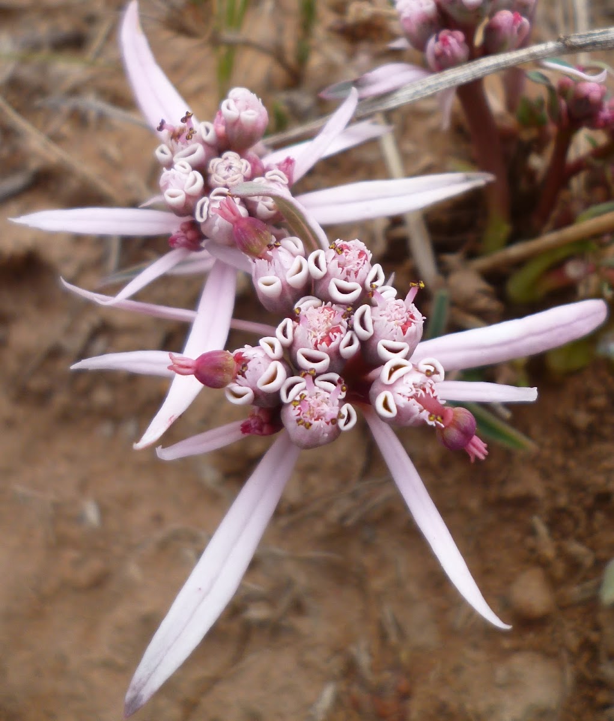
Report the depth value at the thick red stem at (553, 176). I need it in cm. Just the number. 8.1
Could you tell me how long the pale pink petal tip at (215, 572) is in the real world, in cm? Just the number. 2.0
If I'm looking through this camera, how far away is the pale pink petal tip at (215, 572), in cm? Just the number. 6.1
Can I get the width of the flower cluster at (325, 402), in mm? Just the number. 40
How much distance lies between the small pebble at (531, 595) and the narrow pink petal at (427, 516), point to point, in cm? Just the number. 2.2
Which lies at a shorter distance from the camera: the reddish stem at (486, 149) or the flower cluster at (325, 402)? flower cluster
